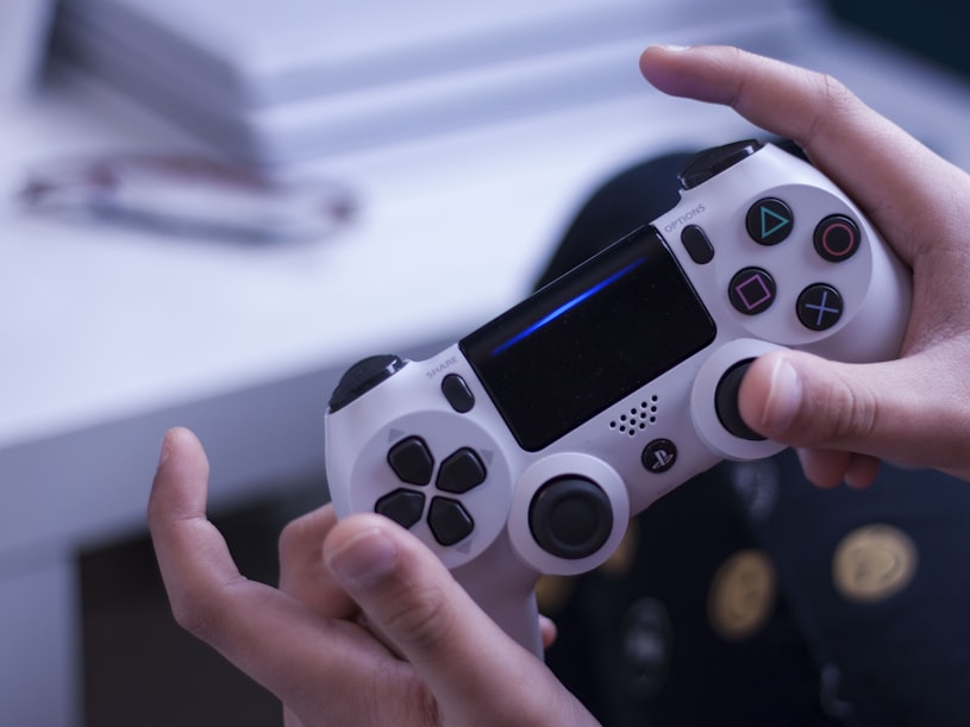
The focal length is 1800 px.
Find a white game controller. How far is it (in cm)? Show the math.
Pixel: (612, 378)
Edge pixels: (340, 512), (859, 217)
Size in the image = √((859 - 340)² + (512 - 217)²) = 597 px
Physical size ≈ 14.8 cm
Distance = focal length × physical size / size in the image = 1800 × 14.8 / 597 = 44.6 cm
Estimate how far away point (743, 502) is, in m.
0.57
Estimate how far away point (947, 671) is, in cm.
54.2
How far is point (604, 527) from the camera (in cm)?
44.3
